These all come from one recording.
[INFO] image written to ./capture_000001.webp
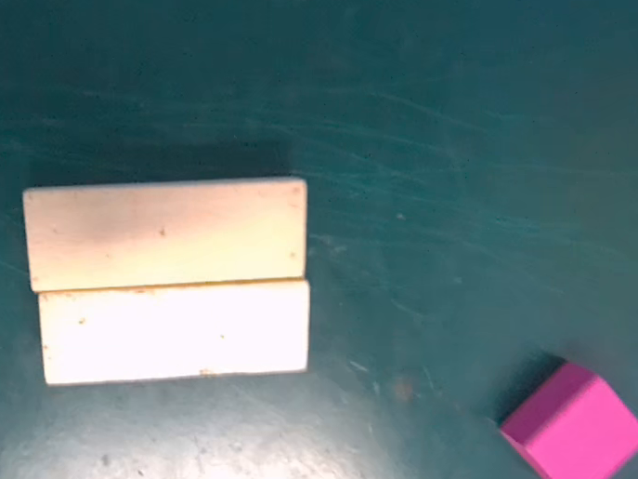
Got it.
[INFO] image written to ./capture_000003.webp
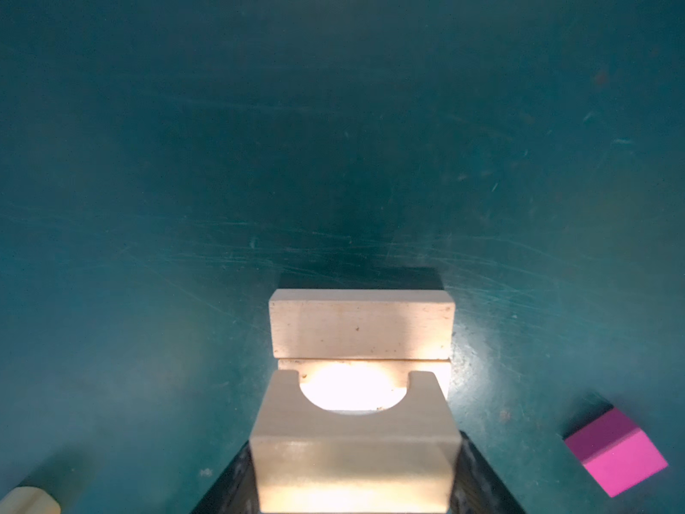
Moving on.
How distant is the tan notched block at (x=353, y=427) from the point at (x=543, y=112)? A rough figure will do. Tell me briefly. Around 12 cm.
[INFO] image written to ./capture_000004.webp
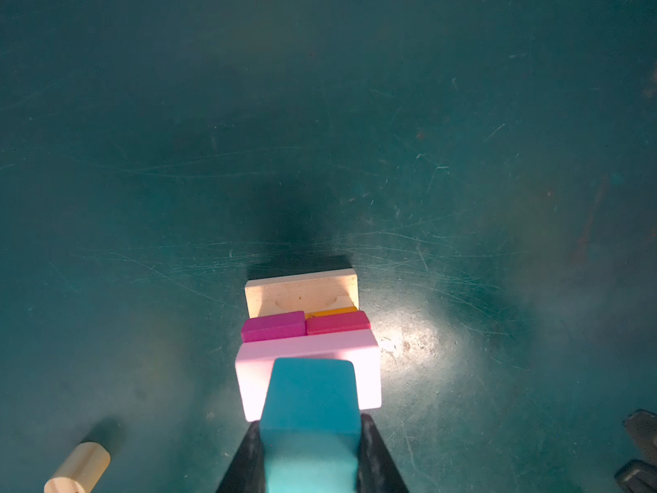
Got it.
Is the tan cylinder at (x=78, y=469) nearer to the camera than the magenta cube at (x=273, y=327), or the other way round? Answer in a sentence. The magenta cube is the nearer one.
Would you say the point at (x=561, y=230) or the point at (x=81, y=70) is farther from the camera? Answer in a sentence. The more distant is the point at (x=561, y=230).
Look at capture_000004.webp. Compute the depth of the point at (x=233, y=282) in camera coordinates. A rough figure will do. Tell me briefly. Estimated at 19 cm.
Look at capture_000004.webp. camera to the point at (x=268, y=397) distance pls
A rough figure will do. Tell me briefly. About 8 cm.
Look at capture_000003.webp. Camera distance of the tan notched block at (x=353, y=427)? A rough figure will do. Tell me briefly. Around 8 cm.
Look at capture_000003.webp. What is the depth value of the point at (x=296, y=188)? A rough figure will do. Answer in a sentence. Its depth is about 12 cm.
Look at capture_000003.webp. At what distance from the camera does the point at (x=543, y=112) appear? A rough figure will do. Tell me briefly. Roughly 11 cm.
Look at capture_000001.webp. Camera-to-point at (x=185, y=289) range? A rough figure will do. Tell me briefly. 16 cm from the camera.
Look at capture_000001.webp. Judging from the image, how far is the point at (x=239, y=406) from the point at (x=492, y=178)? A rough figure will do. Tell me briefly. Approximately 10 cm.
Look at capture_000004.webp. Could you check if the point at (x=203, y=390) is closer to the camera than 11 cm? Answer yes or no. No
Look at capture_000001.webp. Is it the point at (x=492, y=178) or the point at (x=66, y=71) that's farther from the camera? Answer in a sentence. The point at (x=492, y=178) lies farther out.
